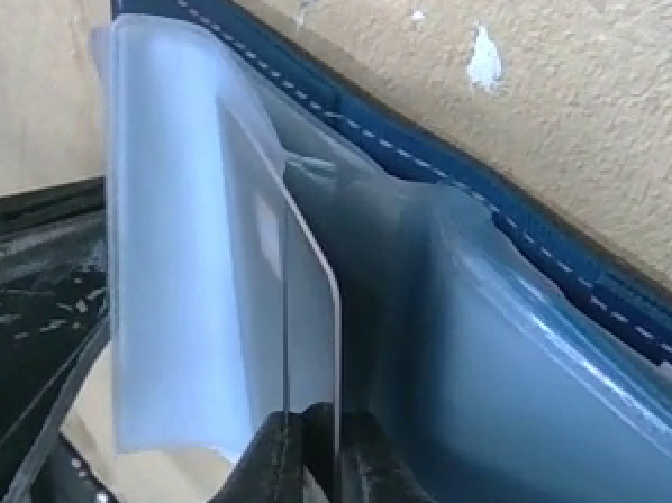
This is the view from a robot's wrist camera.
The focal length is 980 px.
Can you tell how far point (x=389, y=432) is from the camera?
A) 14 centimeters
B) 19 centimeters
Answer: A
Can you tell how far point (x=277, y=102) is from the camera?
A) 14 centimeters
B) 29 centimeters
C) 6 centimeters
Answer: A
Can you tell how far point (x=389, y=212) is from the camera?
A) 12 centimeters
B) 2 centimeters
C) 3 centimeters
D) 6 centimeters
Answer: A
